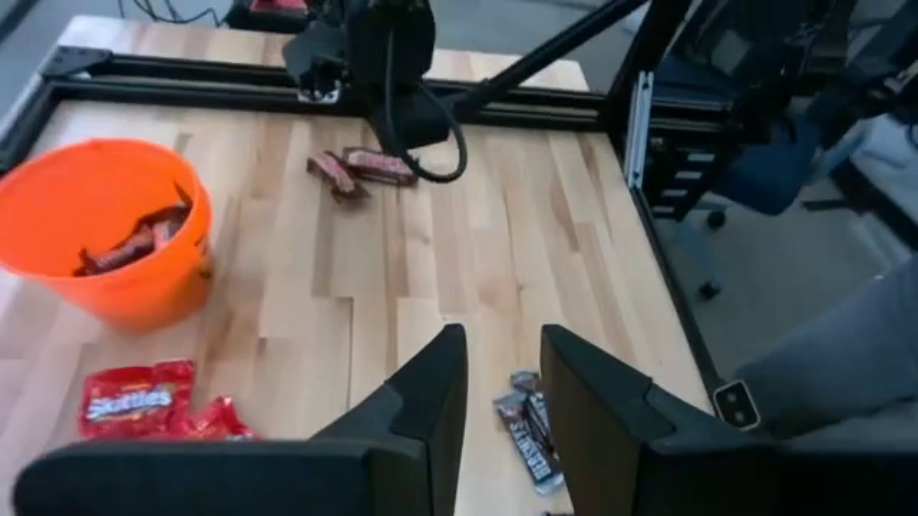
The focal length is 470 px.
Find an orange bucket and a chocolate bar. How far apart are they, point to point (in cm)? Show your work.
Orange bucket: pixel (78, 194), depth: about 40.5 cm
Chocolate bar: pixel (542, 467), depth: about 40.3 cm
Offset in the image plane: about 47.4 cm
Depth offset = 40.5 - 40.3 = 0.2 cm
Total distance = sqrt(offset in the image plane^2 + depth offset^2) = sqrt(47.4^2 + 0.2^2) = 47.4 cm
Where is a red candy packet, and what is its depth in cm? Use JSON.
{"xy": [135, 396], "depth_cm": 38.0}
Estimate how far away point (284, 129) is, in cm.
59.6
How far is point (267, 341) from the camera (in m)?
0.44
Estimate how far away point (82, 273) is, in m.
0.41
